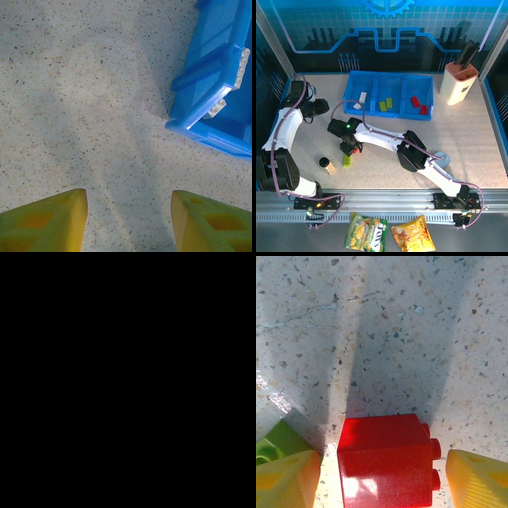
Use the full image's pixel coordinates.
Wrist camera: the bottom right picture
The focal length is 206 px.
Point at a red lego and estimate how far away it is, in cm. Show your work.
Pixel: (387, 463)
Endpoints: (338, 460), (432, 460)
Size in pixels = 432 − 338 = 94 px
Physical size ≈ 3.8 cm
Depth = focal length × physical size / size in pixels = 206 × 3.8 / 94 = 8.3 cm
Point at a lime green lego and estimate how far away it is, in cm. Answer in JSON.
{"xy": [266, 448], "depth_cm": 9.2}
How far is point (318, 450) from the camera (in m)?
0.11
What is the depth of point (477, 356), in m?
0.10
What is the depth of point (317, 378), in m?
0.10
